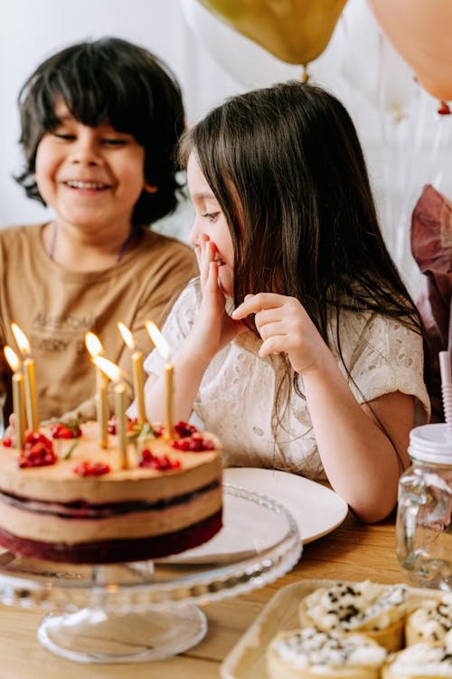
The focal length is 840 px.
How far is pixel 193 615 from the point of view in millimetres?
903

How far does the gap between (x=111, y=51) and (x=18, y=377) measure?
1.50 m

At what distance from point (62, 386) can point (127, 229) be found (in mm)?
460

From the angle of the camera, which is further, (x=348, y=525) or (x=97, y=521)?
(x=348, y=525)

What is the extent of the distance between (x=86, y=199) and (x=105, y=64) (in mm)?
339

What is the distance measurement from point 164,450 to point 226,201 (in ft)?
2.03

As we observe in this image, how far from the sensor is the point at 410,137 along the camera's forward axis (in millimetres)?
2506

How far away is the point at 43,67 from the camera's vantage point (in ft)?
7.04

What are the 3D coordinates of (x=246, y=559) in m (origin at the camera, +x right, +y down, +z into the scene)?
(0.02, 0.22, 0.85)

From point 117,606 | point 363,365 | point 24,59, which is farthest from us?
point 24,59

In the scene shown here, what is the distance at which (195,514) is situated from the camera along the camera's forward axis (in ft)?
2.79

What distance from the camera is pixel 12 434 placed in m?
0.97

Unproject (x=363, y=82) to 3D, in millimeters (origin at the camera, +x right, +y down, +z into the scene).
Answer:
(396, -736, 2414)

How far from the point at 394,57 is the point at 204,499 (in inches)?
71.3

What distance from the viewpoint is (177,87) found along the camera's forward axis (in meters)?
2.25

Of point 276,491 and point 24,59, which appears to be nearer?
point 276,491

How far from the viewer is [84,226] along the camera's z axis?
2193mm

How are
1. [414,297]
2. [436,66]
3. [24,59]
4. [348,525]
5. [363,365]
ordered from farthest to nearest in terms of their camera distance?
[24,59] → [414,297] → [436,66] → [363,365] → [348,525]

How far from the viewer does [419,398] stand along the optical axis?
4.52ft

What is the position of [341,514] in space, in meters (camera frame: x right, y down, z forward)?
(0.16, 0.24, 1.15)

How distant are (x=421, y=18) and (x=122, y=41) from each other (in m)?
0.79

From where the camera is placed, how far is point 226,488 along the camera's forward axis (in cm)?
108

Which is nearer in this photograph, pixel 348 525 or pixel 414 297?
pixel 348 525
